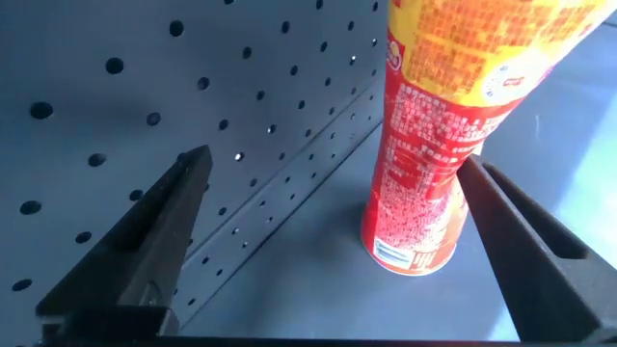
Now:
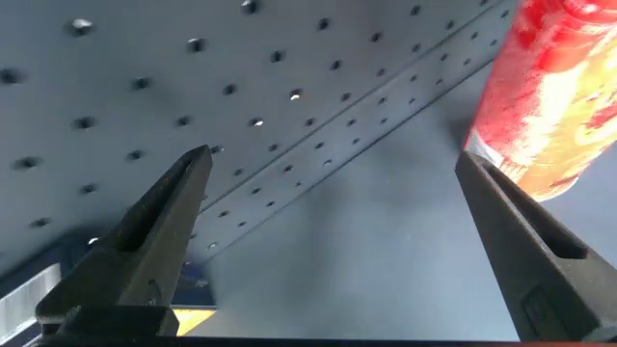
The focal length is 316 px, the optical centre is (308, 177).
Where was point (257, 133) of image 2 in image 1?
hidden
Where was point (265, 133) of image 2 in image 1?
hidden
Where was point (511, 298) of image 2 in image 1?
on the gripper
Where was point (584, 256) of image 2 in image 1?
on the gripper
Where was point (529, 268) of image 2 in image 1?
on the gripper
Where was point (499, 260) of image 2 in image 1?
on the gripper
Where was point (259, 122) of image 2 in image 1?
hidden
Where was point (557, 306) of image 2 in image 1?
on the gripper
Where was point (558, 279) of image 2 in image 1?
on the gripper
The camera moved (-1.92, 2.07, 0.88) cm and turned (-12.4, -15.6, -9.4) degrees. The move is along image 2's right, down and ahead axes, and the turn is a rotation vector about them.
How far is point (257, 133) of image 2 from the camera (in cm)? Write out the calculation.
In image 1: hidden, so can't triangulate
Depth by eye ≈ 16.4 cm
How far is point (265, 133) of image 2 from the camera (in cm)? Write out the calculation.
In image 1: hidden, so can't triangulate
Depth by eye ≈ 16.7 cm
